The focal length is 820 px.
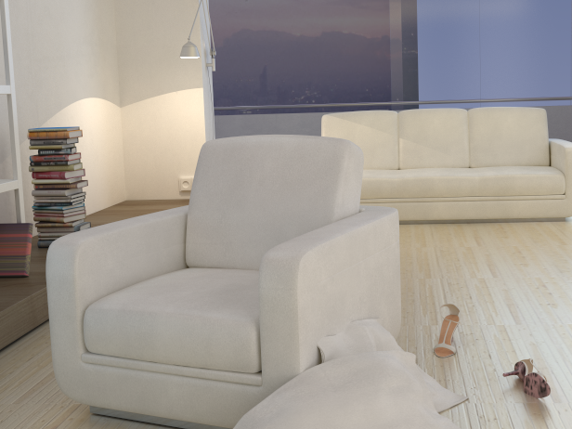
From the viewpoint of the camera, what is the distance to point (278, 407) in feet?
7.22

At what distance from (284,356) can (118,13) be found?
17.0 ft

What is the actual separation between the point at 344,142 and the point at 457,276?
1.79 m

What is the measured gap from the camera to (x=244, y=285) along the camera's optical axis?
8.87ft

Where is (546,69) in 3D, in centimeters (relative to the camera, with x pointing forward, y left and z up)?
(892, -288, 161)

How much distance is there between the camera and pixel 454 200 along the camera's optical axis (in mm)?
6135

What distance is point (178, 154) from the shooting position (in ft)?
22.9

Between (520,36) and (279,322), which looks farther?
(520,36)

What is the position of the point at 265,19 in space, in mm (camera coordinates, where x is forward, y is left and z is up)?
(14323, 361, 3408)

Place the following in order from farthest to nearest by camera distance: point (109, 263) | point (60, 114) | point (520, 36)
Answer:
point (520, 36) → point (60, 114) → point (109, 263)

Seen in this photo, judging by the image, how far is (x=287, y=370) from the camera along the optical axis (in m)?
2.32

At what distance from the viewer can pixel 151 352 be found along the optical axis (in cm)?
252

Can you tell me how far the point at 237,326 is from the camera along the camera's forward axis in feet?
7.83

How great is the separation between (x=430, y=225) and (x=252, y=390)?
13.0 ft

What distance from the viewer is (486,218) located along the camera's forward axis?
20.1ft

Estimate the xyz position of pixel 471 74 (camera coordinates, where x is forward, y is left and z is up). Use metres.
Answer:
(9.04, -2.07, 1.56)

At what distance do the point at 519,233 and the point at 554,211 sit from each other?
22.5 inches

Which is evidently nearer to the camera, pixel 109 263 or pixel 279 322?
pixel 279 322

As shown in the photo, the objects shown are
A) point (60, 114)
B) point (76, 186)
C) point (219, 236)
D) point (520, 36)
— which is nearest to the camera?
point (219, 236)

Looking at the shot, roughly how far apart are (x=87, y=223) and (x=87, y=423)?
2.50 m

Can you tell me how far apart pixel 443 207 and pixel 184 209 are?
3340 millimetres

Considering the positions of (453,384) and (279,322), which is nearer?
(279,322)

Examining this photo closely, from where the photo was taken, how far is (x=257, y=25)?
14261mm
